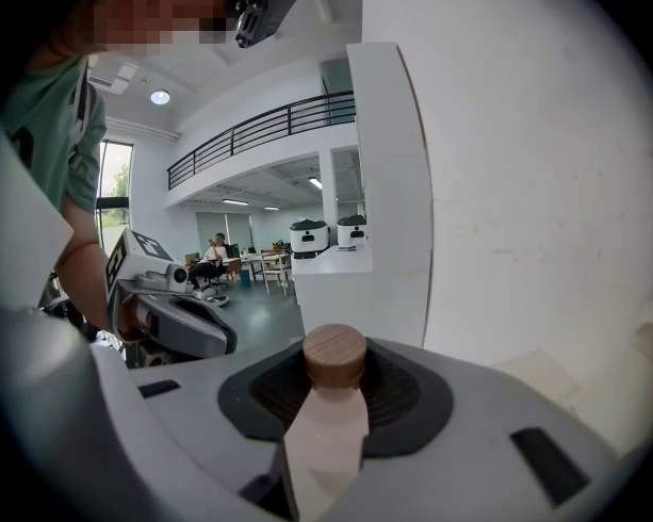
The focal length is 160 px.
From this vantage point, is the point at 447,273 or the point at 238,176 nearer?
the point at 447,273

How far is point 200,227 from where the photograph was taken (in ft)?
17.43

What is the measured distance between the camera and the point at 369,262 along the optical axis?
790mm

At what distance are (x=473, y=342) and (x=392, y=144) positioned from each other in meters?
0.71

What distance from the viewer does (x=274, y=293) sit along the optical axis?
2.69 metres

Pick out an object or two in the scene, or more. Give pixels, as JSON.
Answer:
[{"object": "small bottle", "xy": [328, 420]}]

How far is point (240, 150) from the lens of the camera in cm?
308.5

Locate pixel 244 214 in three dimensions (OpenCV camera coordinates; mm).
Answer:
(-3639, -2048, 6604)

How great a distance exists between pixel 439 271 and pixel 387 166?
17.56 inches

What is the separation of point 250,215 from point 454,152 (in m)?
7.59

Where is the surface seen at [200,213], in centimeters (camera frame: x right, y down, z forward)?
(-490.6, -184.1, 529.0)

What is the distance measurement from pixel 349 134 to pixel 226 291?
3760mm

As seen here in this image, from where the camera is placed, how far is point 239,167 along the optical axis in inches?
118.61

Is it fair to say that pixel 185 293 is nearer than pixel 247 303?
Yes

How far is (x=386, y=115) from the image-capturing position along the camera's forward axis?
49.0 centimetres

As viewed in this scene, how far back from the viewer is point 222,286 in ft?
10.82

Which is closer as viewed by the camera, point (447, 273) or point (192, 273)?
point (447, 273)

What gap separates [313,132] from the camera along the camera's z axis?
2.49 meters
